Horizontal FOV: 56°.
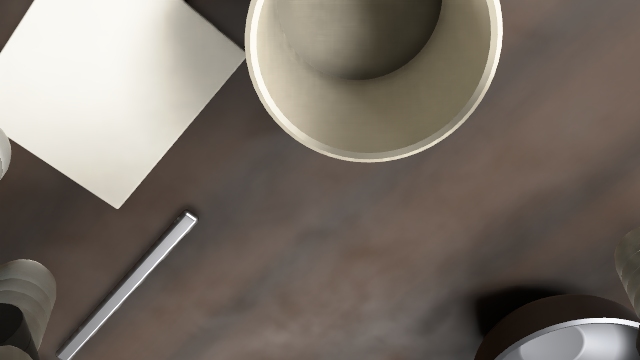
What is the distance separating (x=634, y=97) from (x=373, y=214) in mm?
113

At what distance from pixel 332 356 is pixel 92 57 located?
0.581 feet

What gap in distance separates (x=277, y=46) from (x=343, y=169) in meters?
0.069

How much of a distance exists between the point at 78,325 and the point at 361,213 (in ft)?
0.482

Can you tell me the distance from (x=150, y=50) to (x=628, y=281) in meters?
0.174

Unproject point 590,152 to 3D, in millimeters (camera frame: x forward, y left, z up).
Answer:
(248, -111, 11)

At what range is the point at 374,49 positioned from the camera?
0.725 ft

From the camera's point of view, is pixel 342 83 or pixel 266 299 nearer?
pixel 342 83

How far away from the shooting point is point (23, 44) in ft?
0.733

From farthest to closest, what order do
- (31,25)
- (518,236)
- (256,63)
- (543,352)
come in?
(543,352) → (518,236) → (31,25) → (256,63)

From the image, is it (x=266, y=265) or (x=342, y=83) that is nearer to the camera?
(x=342, y=83)

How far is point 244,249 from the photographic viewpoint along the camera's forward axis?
0.269 meters

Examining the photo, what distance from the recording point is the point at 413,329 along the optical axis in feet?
0.957

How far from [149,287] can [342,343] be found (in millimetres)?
96

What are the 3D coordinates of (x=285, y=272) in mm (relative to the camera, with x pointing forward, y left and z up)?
(275, 16, -42)

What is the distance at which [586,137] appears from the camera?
9.62 inches

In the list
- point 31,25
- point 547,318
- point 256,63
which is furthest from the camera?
point 547,318

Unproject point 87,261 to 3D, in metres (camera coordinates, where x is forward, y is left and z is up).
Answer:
(0.272, 0.104, -0.037)

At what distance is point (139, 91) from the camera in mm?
232

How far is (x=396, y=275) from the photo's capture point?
0.277m

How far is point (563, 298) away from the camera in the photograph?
0.256 meters

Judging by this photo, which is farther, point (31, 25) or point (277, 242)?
point (277, 242)

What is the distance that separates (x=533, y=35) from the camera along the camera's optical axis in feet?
0.738
